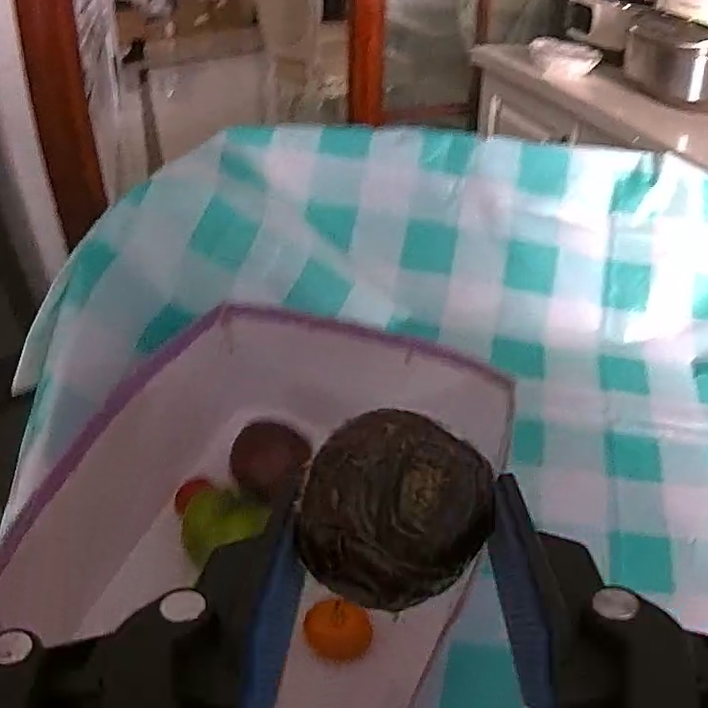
Input: How wide does the dark fruit at pixel (396, 495) measure? Tell me briefly.
Output: Just about 36 millimetres.
Input: Depth comparison between the green fruit at pixel (215, 516) and the dark fruit at pixel (396, 495): which is farther? Answer in a sentence.
Output: The green fruit lies farther out.
